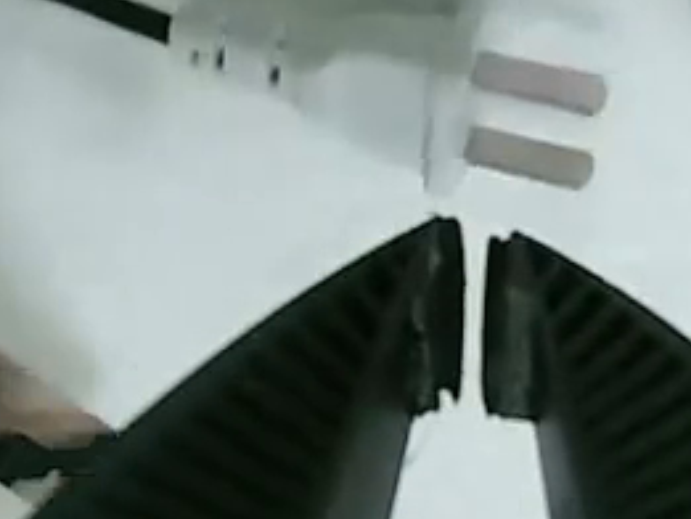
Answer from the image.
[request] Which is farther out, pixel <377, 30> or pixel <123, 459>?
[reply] Pixel <377, 30>
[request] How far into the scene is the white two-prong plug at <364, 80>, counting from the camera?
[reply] 152 mm
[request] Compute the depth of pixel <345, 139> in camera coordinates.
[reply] 163 mm
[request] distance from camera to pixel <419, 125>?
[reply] 155 mm
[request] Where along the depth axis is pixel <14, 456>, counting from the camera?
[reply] 249 mm
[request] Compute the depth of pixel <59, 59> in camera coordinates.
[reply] 172 mm
